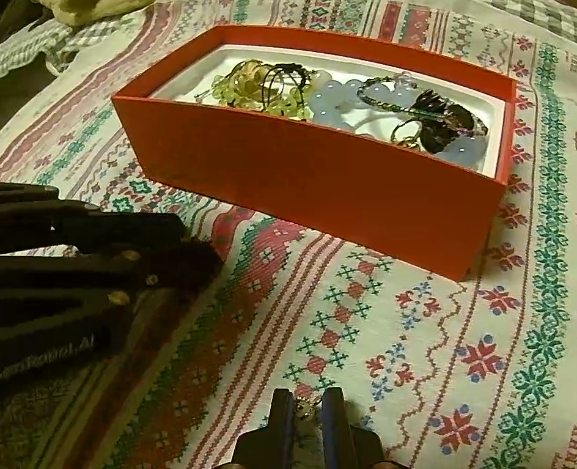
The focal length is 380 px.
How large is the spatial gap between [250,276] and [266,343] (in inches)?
1.21

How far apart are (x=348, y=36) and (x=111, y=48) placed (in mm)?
397

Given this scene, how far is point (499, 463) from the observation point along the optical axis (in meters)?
0.10

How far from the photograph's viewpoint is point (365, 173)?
13.1 centimetres

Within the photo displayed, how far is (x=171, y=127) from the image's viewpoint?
16.2 cm

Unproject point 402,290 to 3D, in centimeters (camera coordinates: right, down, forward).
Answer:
(4.5, 2.2, 14.4)

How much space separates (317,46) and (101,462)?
0.23 metres

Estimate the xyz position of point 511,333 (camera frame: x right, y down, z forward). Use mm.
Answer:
(86, 35, 124)

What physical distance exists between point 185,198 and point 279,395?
121mm

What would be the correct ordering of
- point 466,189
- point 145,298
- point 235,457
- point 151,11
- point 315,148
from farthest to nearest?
point 151,11 > point 145,298 > point 315,148 > point 466,189 > point 235,457

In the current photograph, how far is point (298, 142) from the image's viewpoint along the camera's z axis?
0.14 meters

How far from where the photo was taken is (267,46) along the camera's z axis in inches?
8.27

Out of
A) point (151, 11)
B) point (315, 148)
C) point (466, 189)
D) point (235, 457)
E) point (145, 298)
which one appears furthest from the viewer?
point (151, 11)

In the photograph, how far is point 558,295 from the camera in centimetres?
13.3

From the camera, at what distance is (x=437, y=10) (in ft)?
0.95

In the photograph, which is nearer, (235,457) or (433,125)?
(235,457)

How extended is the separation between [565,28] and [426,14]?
0.15 metres

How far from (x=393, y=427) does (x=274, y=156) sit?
0.361 ft

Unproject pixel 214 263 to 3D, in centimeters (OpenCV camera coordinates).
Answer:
(-3.2, 1.2, 16.1)

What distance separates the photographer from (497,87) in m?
0.16

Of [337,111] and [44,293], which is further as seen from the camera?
[337,111]

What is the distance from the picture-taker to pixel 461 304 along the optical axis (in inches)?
5.35

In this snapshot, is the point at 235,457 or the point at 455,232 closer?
the point at 235,457
